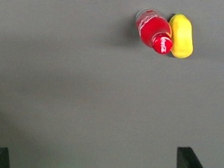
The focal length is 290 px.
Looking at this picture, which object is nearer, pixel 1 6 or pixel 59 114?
pixel 1 6

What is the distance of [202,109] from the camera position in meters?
0.628

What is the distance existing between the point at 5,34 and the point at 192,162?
52.3 cm

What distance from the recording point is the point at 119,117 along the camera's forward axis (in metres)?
0.636

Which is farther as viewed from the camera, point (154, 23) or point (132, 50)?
point (132, 50)

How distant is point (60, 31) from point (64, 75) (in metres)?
0.094

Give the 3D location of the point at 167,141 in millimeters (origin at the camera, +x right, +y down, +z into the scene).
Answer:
(125, 129, 660)

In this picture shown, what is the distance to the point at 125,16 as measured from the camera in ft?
1.803

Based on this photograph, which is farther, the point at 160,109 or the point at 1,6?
the point at 160,109

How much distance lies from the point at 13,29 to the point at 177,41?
32.2 centimetres

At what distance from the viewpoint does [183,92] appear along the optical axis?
2.012 ft

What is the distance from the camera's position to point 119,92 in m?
0.613

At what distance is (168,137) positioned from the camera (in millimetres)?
656

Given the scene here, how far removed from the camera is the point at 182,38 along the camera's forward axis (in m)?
0.515

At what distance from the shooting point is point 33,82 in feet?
1.984

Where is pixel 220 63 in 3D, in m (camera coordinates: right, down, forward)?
(0.222, -0.042, 0.588)

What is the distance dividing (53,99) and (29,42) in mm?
133

